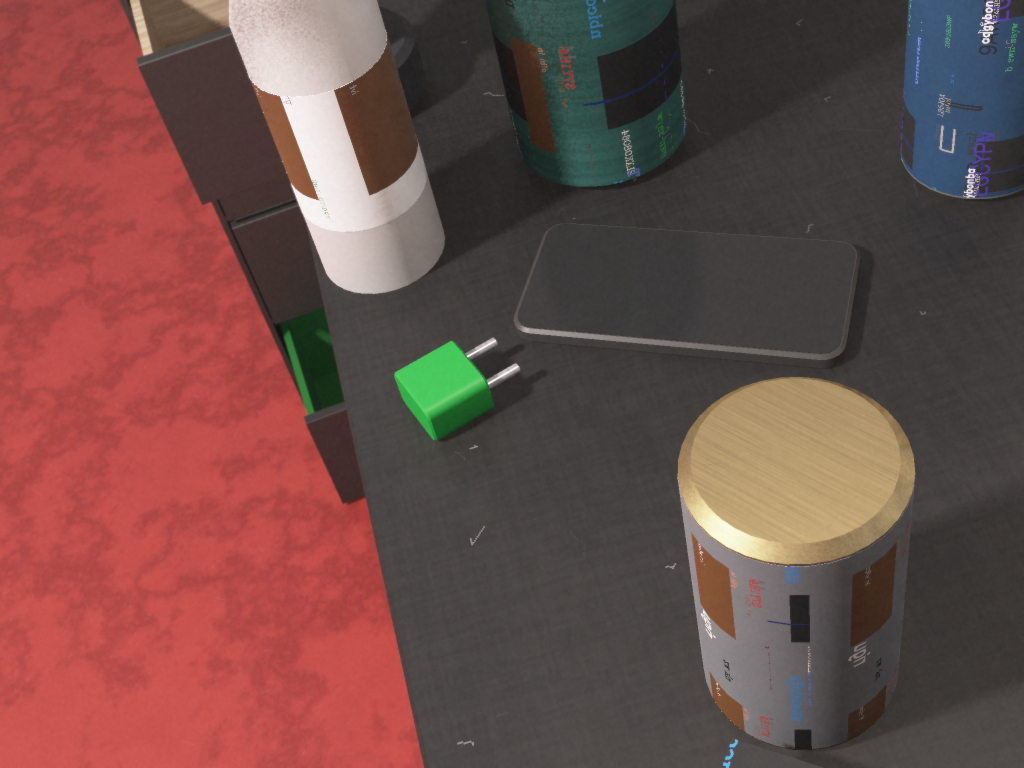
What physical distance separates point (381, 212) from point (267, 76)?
0.082 meters

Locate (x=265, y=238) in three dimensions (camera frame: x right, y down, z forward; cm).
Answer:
(-26.5, -15.6, 145.8)

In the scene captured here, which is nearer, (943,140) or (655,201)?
(943,140)

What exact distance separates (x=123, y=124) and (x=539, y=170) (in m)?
1.648

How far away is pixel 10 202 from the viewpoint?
81.30 inches

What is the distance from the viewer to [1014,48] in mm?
537

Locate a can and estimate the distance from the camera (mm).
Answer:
(798, 556), 364 mm

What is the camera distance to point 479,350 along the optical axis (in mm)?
580

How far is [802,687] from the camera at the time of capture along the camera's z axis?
0.416 meters

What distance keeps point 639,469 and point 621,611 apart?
0.065 meters

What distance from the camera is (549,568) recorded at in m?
0.517

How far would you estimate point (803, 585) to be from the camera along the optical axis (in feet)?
1.220

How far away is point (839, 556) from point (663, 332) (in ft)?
0.731

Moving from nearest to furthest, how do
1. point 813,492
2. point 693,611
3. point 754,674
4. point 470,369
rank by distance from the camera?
point 813,492
point 754,674
point 693,611
point 470,369

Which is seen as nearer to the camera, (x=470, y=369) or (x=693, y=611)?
(x=693, y=611)

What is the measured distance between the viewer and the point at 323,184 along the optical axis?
582 mm

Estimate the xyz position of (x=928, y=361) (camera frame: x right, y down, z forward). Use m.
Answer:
(0.169, -0.009, 0.550)

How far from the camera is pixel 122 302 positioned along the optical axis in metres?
1.873
